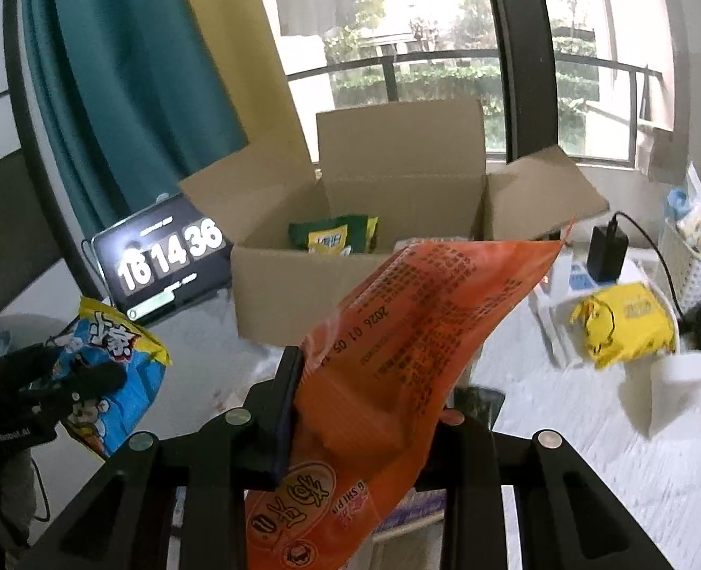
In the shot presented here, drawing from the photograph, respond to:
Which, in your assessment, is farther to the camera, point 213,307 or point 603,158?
point 603,158

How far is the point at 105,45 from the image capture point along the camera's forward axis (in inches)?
12.24

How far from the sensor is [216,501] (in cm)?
5.0

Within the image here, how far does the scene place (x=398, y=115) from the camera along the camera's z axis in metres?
0.439

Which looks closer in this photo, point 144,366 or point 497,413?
point 144,366

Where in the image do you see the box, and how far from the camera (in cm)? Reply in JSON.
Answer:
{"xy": [294, 282], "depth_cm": 32.1}

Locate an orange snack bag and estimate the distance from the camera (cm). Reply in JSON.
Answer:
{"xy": [401, 346], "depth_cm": 8.3}

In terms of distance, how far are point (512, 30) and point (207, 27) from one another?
16.31 inches

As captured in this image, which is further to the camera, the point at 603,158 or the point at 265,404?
the point at 603,158

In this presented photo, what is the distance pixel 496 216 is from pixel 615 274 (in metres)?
0.198

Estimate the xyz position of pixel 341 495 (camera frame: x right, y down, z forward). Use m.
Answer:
(-0.002, 0.054, 0.073)

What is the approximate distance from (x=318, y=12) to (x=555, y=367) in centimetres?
129.7

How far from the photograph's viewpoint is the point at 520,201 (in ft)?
0.986

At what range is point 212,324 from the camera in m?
0.448

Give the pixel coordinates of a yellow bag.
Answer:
(626, 325)

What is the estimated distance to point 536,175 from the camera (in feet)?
1.047

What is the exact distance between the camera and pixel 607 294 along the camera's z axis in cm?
25.9

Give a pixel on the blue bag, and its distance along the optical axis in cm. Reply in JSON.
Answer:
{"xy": [120, 357], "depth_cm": 17.0}

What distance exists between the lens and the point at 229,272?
0.511 metres

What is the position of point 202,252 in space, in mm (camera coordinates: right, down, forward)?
(-240, -50, 496)

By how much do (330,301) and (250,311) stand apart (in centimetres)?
10.2
